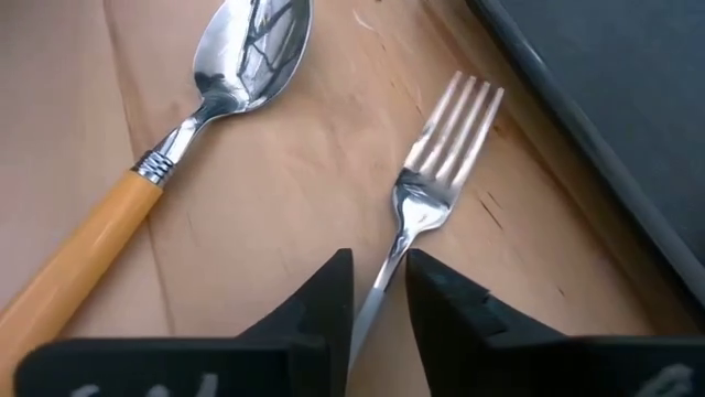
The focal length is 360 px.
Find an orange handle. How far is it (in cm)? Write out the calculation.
Location: (35, 315)
Edges: (46, 265), (86, 296)
Span in the image = sqrt((86 - 46)^2 + (296 - 265)^2) = 51 px
Physical span ≈ 1.4 cm
Distance from the camera = focal length * physical span / span in the image = 360 * 1.4 / 51 = 9.9 cm
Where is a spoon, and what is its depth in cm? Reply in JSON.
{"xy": [256, 34], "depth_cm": 12.0}
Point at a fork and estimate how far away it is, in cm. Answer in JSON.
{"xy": [426, 191], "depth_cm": 11.5}
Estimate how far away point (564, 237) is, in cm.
11.6
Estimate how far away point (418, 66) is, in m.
0.140
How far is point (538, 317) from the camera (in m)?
0.103
